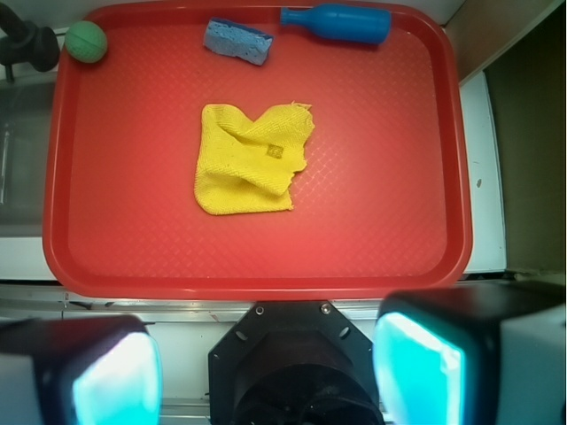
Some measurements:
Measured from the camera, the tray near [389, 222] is 29 centimetres away.
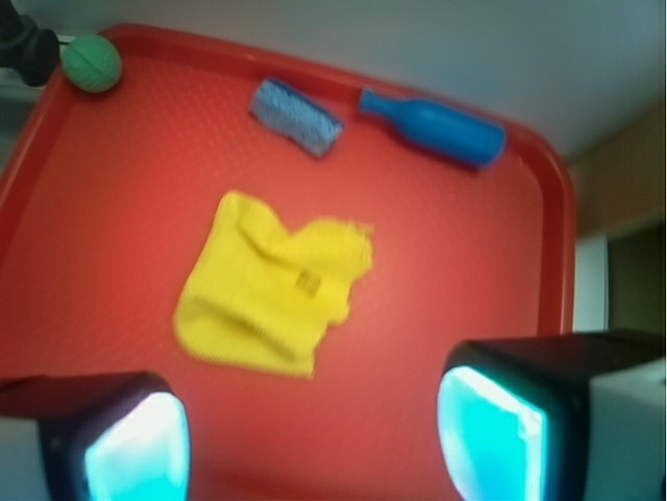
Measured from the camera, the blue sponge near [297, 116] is 25 centimetres away.
